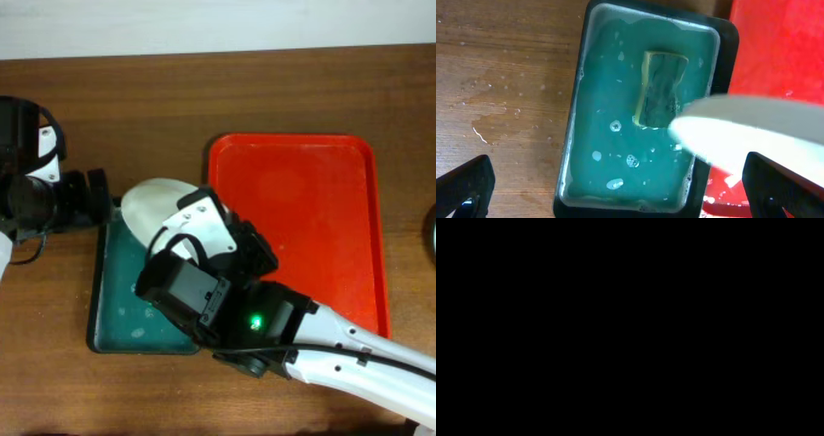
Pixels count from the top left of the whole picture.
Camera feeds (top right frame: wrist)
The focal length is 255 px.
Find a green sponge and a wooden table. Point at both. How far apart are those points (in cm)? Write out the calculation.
Green sponge: at (660, 89), depth ≈ 31.6 cm
Wooden table: at (471, 85), depth ≈ 29.6 cm
Difference in the image plane ≈ 22.5 cm
Depth difference = 31.6 - 29.6 = 2.0 cm
Total distance = √(difference in the image plane² + depth difference²) = √(22.5² + 2.0²) = 22.6 cm
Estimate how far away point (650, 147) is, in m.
0.34
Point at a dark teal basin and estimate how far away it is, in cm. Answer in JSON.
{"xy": [584, 93], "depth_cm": 31.4}
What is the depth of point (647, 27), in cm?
31.9
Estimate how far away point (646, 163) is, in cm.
33.9
